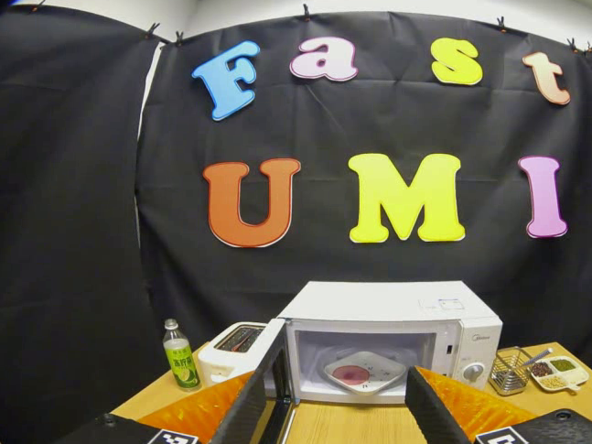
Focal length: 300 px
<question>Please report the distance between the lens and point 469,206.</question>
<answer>Approx. 72.7 centimeters.</answer>
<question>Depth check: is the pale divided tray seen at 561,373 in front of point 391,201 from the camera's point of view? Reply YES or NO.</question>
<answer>YES.</answer>
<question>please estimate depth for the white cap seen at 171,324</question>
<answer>Approx. 54.5 centimeters.</answer>
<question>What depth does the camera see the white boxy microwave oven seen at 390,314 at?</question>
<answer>Approx. 45.4 centimeters.</answer>
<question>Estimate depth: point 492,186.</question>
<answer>Approx. 71.0 centimeters.</answer>
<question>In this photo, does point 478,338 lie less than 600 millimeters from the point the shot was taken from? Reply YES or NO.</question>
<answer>YES.</answer>
